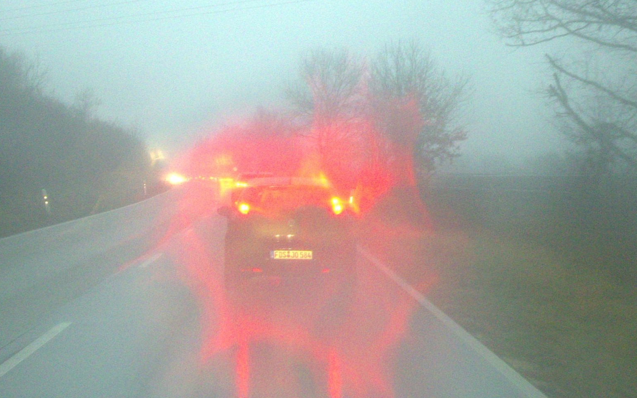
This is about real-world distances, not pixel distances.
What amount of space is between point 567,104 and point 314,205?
65.2 ft

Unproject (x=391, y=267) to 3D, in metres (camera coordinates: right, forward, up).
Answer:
(0.86, 16.64, -0.80)

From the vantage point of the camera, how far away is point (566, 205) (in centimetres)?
3052

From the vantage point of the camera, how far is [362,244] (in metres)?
16.8

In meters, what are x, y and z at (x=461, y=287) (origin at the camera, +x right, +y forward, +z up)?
(1.86, 18.40, -1.15)

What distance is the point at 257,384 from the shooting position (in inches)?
650

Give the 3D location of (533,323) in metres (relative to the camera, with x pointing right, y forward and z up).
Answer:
(2.19, 14.38, -1.26)

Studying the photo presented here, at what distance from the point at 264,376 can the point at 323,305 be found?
3.56 feet

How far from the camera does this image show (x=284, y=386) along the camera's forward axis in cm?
1660

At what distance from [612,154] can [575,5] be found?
495 centimetres

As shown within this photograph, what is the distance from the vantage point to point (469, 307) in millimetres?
16263

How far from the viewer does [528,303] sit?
17721 millimetres

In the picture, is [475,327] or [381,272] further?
[381,272]

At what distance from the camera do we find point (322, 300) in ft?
54.4

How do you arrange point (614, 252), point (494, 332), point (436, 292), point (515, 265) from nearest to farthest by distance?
1. point (494, 332)
2. point (436, 292)
3. point (515, 265)
4. point (614, 252)

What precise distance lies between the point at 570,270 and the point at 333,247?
8.80m

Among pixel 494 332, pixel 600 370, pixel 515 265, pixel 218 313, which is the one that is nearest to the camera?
pixel 600 370

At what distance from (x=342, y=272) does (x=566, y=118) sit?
19.7 meters

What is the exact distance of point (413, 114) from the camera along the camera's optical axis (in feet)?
218

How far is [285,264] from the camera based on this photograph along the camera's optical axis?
16.6m

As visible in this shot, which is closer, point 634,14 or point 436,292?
point 436,292

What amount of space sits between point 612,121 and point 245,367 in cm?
1607

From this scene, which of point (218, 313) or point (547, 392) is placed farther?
point (218, 313)
